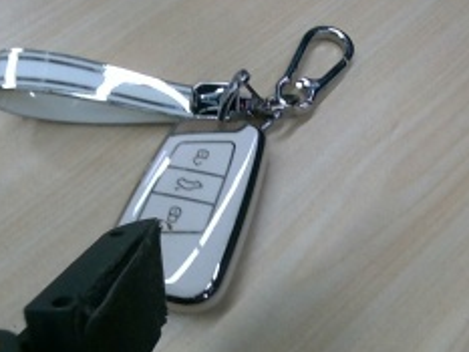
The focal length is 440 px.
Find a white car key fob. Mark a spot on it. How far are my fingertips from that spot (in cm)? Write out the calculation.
Where the fingertips would meet: pixel (325, 240), depth ≈ 11.4 cm
White car key fob: pixel (194, 194), depth ≈ 13.6 cm
Ahead = object depth - fingertip depth = 13.6 - 11.4 = 2.2 cm
Right of the fingertips ≈ -3.9 cm
Down from the fingertips ≈ -1.3 cm
Straight-line distance = √(ahead² + right² + down²) = √(2.2² + (-3.9)² + (-1.3)²) = 4.7 cm
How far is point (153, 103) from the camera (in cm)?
15.5
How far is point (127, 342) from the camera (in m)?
0.07
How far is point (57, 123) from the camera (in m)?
0.16
